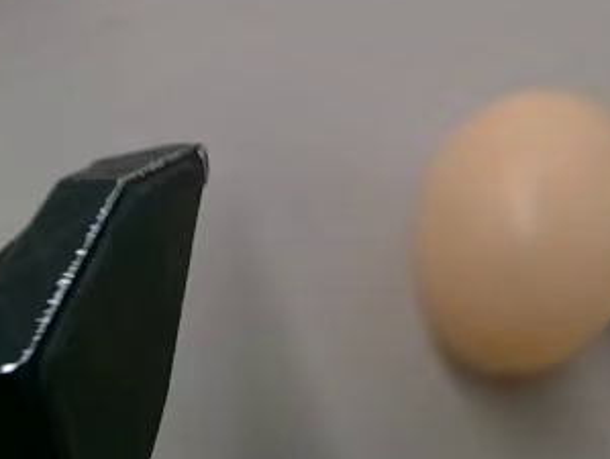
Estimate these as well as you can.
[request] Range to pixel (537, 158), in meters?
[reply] 0.12 m
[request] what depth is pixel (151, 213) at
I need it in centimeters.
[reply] 8 cm
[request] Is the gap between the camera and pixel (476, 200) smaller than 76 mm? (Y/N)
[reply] N
